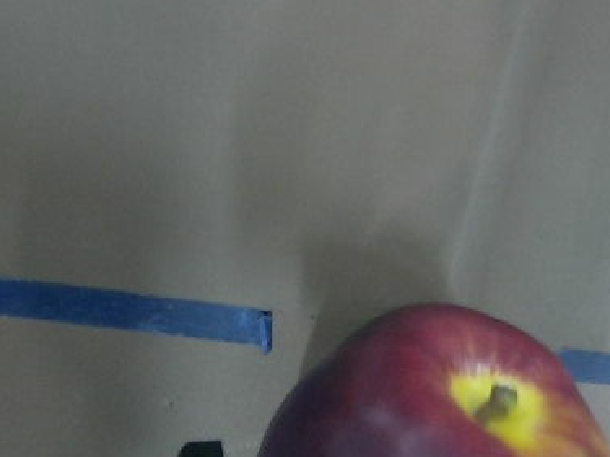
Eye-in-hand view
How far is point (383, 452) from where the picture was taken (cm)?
15.8 cm

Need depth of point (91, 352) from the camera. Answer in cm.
19.5 cm

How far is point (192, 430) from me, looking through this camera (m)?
0.205 m

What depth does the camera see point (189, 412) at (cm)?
20.3 cm

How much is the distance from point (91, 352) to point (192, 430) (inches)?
1.3 in

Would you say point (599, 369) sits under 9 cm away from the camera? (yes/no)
no

